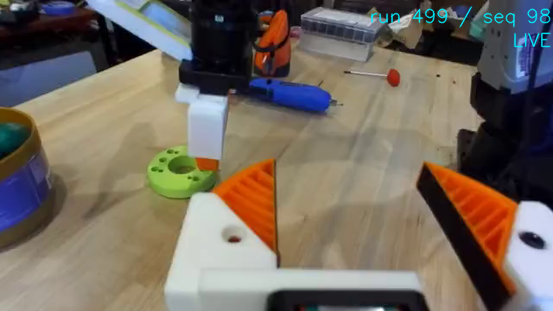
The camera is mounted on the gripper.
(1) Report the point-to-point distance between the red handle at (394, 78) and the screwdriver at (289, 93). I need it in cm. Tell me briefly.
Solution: approx 28cm
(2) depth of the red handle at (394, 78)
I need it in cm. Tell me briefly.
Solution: Roughly 69cm from the viewpoint.
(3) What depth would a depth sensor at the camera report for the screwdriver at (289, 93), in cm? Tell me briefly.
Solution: About 56cm.
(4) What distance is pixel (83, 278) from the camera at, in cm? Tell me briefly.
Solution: Pixel (83, 278) sits about 30cm away.
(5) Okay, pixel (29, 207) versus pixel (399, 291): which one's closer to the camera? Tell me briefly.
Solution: The nearer one is pixel (399, 291).
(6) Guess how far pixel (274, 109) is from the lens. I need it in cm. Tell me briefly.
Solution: That's 58cm.
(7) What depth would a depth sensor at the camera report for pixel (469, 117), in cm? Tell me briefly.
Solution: Depth: 60cm.
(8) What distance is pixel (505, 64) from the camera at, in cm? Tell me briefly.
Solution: Its depth is about 34cm.
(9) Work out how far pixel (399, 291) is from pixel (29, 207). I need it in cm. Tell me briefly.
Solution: Approximately 36cm.
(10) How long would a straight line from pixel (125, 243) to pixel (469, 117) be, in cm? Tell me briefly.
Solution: Roughly 62cm in a straight line.
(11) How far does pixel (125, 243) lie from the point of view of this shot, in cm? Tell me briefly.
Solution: Maybe 33cm.
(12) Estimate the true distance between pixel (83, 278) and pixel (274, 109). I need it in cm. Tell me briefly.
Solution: That's roughly 39cm.
